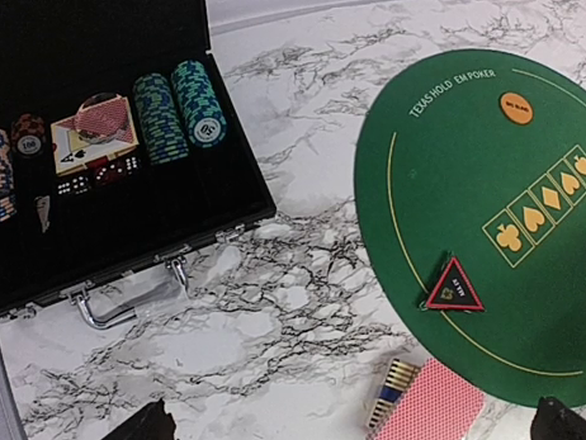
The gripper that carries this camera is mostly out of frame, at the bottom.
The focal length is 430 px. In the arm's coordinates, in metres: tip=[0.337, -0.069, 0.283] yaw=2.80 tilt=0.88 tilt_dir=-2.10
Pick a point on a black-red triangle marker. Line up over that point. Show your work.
Black-red triangle marker: pixel (454, 294)
Going straight down, the gripper lands at: (287, 403)
Error right in the image ≈ 0.157 m
Error up in the image ≈ 0.098 m
Image right, in the arm's axes = (cos(yaw), sin(yaw)) = (cos(2.80), sin(2.80)) = (-0.942, 0.335)
Image up, in the arm's axes = (-sin(yaw), cos(yaw)) = (-0.335, -0.942)
Move = error right * image right + error up * image up = 0.157 * (-0.942, 0.335) + 0.098 * (-0.335, -0.942) = (-0.181, -0.040) m
Target = tip + move = (0.337, -0.069) + (-0.181, -0.040) = (0.156, -0.109) m
Distance to move = sqrt((-0.181)^2 + (-0.040)^2) = 0.185 m
Already lined up (within 0.02 m)? 0.185 >= 0.02, so no
